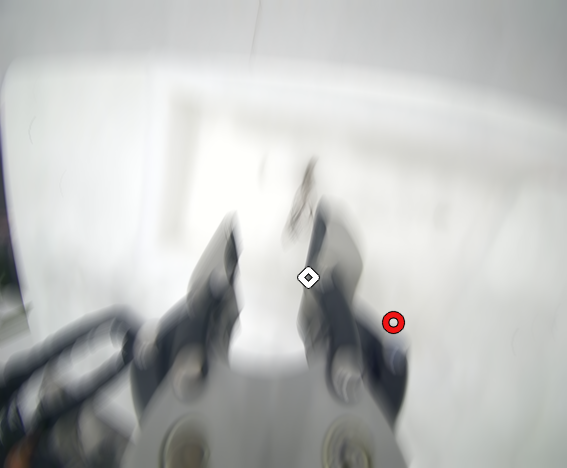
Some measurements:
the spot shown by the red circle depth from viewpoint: 0.173 meters
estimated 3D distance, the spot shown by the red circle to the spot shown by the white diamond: 0.136 meters
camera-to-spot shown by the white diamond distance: 0.086 meters
